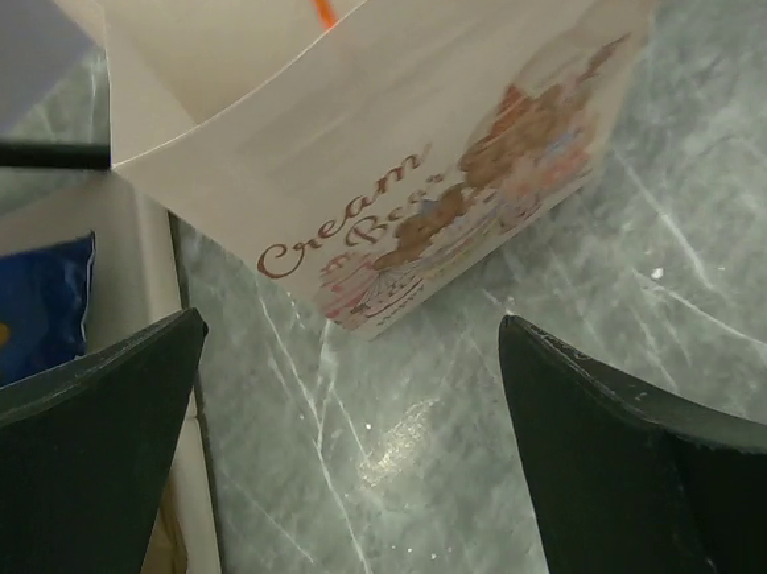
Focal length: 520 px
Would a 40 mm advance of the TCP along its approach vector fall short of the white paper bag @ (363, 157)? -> yes
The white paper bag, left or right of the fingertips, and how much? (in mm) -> right 3 mm
